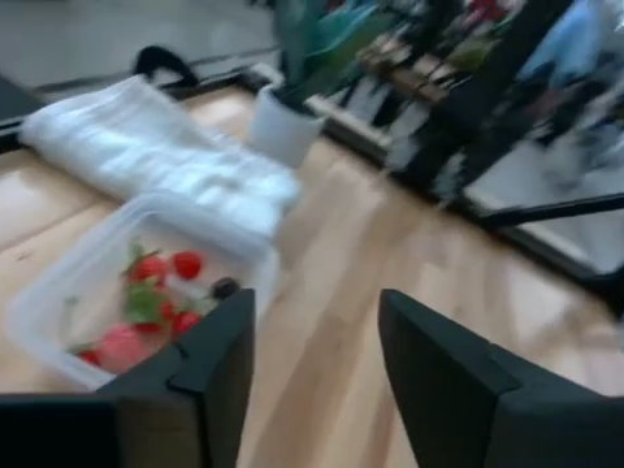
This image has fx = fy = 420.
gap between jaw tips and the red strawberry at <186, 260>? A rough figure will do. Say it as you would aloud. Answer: two hundred fifty-six millimetres
